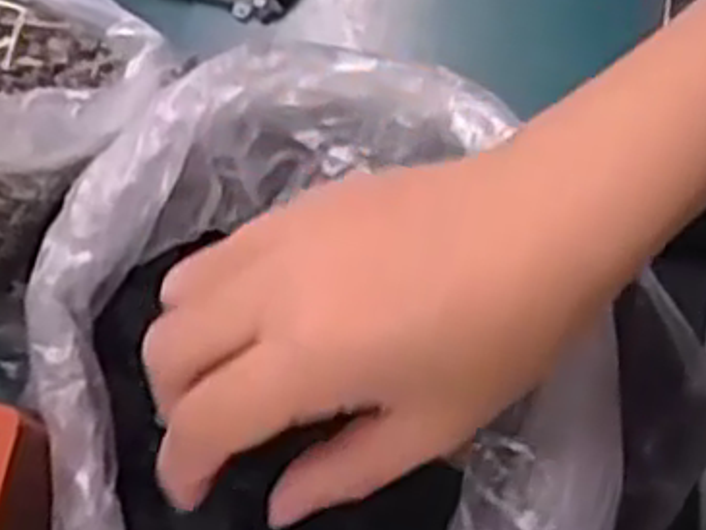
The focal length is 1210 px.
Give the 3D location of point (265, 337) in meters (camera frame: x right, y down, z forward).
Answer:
(-0.020, 0.017, 0.286)

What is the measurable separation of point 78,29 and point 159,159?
0.058m

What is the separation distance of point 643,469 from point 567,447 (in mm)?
40

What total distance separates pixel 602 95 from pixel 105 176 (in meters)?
0.142

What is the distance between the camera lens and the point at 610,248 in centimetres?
29.9

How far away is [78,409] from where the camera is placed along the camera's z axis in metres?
0.340

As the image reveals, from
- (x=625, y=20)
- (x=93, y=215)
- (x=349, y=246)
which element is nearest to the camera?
(x=349, y=246)

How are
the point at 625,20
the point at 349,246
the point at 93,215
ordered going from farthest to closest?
1. the point at 625,20
2. the point at 93,215
3. the point at 349,246

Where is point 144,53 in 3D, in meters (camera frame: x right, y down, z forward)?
(-0.063, -0.065, 0.386)

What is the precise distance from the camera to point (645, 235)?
0.303 m

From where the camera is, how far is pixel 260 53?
0.371 metres

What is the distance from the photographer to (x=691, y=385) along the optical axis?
371mm

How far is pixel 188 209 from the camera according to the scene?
380 mm

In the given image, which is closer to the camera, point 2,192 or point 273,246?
point 273,246

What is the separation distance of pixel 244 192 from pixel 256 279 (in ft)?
0.281

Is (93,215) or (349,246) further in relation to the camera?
(93,215)

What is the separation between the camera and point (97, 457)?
0.340 m

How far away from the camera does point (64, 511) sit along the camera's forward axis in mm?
336

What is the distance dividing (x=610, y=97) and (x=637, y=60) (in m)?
0.016

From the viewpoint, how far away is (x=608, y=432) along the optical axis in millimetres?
330

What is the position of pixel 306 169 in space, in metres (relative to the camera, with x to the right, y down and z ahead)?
(-0.014, -0.030, 0.383)

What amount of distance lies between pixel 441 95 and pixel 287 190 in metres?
0.057

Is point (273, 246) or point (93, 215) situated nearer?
point (273, 246)
